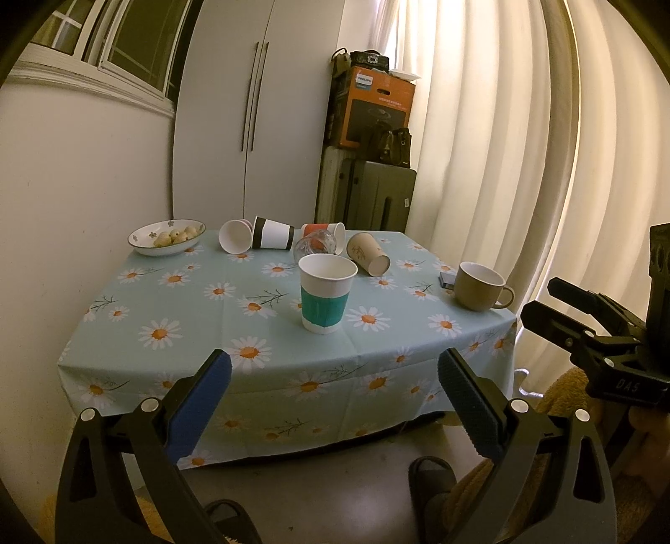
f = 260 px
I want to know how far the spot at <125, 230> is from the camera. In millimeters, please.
828

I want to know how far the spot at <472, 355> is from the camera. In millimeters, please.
415

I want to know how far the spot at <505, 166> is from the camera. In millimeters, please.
834

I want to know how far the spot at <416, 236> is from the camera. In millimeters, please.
1431

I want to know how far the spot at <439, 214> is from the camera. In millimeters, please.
1254

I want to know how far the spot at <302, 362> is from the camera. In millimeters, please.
293

